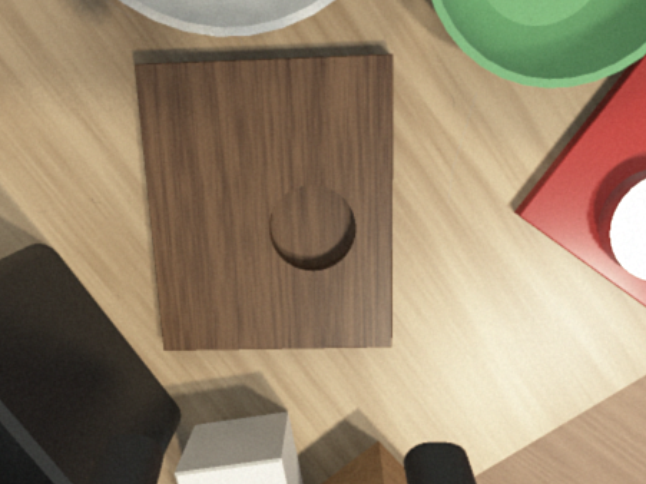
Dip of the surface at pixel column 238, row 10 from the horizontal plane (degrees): 56
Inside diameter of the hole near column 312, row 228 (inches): 1.4
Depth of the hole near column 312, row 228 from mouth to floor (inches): 0.4
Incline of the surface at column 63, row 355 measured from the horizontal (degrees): 90
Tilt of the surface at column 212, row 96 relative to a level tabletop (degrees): 0
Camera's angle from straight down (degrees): 12
